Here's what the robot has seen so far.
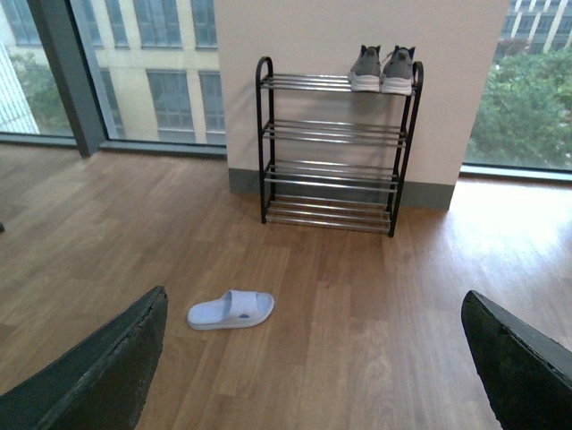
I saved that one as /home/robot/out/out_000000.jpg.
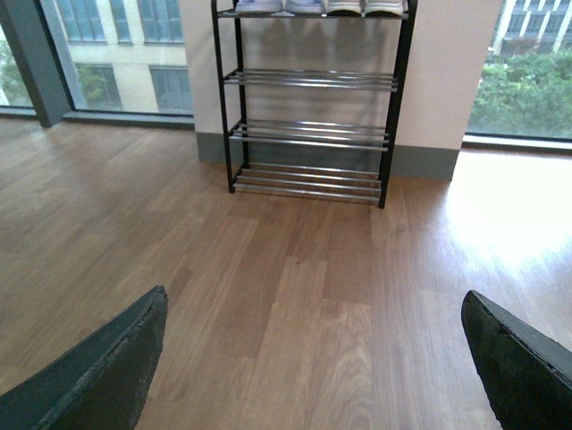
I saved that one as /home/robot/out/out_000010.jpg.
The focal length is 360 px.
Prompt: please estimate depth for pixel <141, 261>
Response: about 35.3 inches

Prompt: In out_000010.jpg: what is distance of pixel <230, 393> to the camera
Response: about 24.0 inches

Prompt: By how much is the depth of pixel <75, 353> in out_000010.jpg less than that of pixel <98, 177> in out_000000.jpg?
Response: 60.6 inches

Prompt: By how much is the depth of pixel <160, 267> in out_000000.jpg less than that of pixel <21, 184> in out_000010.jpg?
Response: 6.6 inches

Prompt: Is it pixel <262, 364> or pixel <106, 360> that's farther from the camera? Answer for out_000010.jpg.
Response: pixel <262, 364>

